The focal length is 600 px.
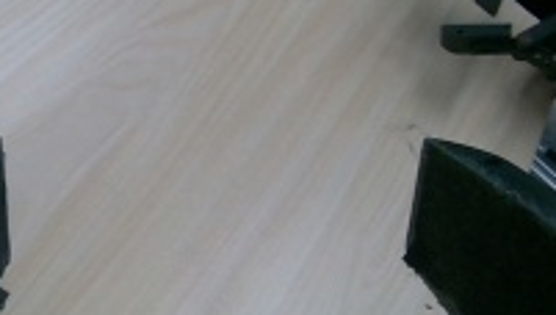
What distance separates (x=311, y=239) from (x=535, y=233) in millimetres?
269

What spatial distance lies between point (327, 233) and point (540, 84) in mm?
265

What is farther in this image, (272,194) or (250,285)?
(272,194)

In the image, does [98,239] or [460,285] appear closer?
[460,285]

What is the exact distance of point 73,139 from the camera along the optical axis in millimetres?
293

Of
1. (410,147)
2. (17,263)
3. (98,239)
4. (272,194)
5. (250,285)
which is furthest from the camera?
(410,147)

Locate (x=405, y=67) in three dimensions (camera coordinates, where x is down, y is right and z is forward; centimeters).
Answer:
(-6.4, 8.7, 44.9)

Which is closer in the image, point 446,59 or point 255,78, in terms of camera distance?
point 255,78

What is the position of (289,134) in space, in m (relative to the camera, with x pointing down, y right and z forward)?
(-0.014, 0.005, 0.369)

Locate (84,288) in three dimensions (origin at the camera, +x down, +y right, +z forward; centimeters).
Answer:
(6.1, -8.9, 26.8)

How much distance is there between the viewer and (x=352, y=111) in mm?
404

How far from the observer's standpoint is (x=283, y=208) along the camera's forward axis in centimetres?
34.4

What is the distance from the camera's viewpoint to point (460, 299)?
94mm

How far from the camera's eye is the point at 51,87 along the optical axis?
11.76 inches

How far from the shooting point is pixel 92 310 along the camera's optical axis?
26.6cm

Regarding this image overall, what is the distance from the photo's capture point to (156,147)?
31.7cm

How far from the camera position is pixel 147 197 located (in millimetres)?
303

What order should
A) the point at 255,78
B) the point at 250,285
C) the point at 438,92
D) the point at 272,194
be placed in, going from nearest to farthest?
the point at 250,285
the point at 272,194
the point at 255,78
the point at 438,92

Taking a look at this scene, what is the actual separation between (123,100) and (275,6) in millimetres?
141

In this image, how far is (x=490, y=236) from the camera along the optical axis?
0.088 meters

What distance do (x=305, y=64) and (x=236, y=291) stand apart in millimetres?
163

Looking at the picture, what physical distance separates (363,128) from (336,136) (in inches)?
0.98

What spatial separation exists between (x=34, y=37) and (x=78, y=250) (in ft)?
0.394
